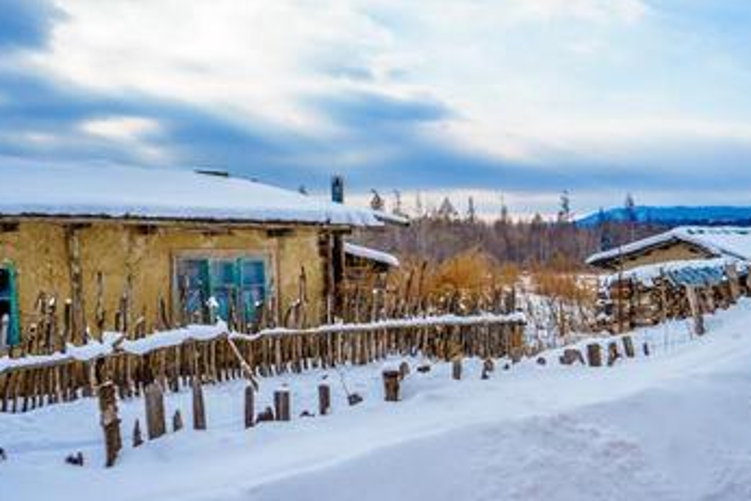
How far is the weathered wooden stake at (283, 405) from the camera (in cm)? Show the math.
Edges: (282, 388), (282, 421)
Physical span ≈ 22.2 cm
Span in the image = 421 - 388 = 33 px
Focal length ≈ 810 px
Distance from the camera = focal length * physical span / span in the image = 810 * 22.2 / 33 = 544.9 cm
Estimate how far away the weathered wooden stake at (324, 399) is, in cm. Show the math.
Edges: (324, 382), (324, 415)
Physical span ≈ 23.9 cm
Span in the image = 415 - 382 = 33 px
Distance from the camera = focal length * physical span / span in the image = 810 * 23.9 / 33 = 586.6 cm
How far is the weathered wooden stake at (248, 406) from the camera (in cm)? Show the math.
Edges: (249, 384), (249, 427)
Physical span ≈ 29.8 cm
Span in the image = 427 - 384 = 43 px
Distance from the camera = focal length * physical span / span in the image = 810 * 29.8 / 43 = 561.3 cm
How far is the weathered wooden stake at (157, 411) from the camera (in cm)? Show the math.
Edges: (153, 382), (157, 438)
Physical span ≈ 36.7 cm
Span in the image = sqrt((157 - 153)^2 + (438 - 382)^2) = 56 px
Distance from the camera = focal length * physical span / span in the image = 810 * 36.7 / 56 = 530.8 cm
